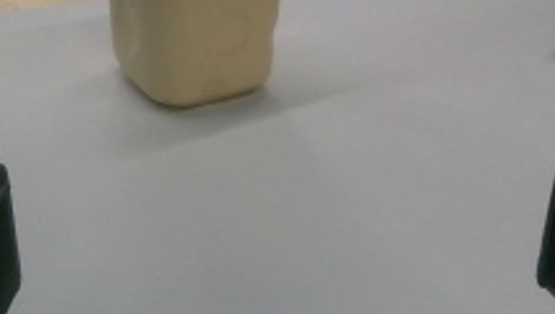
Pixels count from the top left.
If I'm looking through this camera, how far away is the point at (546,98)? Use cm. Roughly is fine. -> About 37 centimeters.
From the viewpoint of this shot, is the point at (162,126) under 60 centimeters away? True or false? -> True.
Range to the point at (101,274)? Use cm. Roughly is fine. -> About 21 centimeters.
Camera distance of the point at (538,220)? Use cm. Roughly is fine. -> About 27 centimeters.
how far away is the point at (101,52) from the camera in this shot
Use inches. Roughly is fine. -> About 15 inches.
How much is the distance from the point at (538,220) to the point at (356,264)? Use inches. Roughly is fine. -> About 4 inches.
